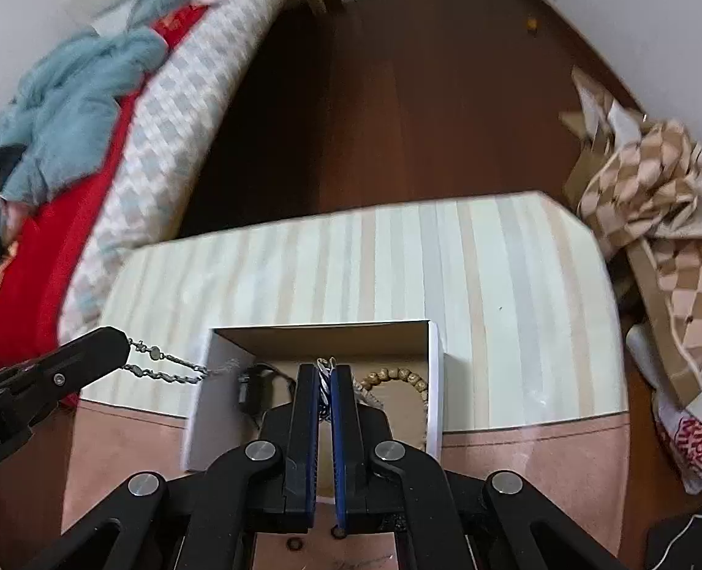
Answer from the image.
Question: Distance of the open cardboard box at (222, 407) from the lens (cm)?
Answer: 29.1 centimeters.

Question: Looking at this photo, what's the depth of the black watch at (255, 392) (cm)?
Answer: 31.0 centimeters.

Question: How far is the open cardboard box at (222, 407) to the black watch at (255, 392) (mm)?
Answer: 32 millimeters.

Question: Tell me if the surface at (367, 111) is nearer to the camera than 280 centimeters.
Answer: Yes.

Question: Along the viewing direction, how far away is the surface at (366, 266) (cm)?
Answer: 35.8 centimeters.

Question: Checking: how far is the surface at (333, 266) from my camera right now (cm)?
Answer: 36.8 centimeters.

